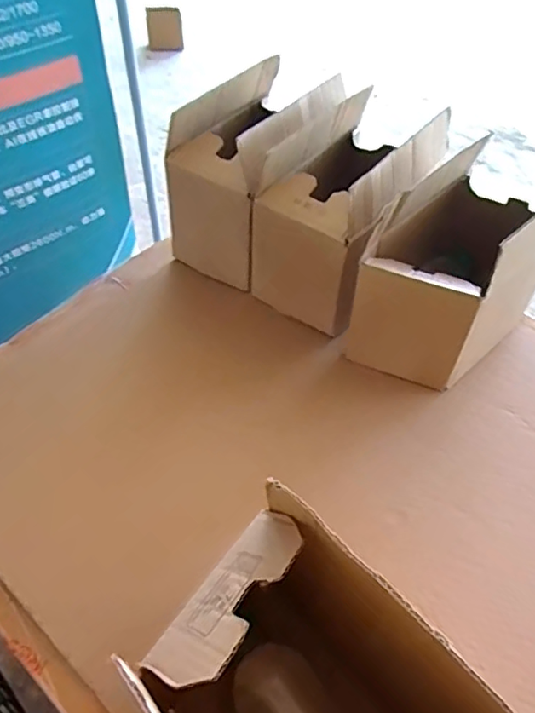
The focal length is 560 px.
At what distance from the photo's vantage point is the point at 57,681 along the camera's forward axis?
474mm

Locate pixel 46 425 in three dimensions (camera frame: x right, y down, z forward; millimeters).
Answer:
(-249, 78, 632)

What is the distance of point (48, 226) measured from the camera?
961mm

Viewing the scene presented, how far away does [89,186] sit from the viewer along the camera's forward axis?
0.972m

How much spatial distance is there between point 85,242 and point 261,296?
0.449 metres

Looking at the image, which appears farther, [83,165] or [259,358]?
[83,165]

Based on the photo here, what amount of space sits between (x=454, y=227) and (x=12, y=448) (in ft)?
1.907

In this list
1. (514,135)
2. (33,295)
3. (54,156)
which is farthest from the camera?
(514,135)

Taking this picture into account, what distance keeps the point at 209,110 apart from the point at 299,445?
0.429 metres

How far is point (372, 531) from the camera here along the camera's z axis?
1.872 ft

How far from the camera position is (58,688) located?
471 millimetres

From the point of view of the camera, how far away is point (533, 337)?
0.723 metres

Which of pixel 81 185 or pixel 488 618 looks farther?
pixel 81 185

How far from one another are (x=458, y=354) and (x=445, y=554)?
0.216 meters

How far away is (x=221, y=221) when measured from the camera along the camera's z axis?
0.756 meters

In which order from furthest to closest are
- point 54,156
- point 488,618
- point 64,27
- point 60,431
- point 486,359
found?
point 54,156, point 64,27, point 486,359, point 60,431, point 488,618

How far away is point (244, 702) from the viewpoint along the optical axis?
438 mm

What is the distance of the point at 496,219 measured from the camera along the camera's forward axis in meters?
0.688

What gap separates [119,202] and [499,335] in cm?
70.6

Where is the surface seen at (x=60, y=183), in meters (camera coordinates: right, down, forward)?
(-0.343, -0.286, 0.927)

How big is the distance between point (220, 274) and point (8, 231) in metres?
0.392

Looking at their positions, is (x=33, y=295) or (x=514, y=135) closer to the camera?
(x=33, y=295)

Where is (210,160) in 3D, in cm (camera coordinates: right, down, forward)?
(-7.2, -24.8, 70.8)
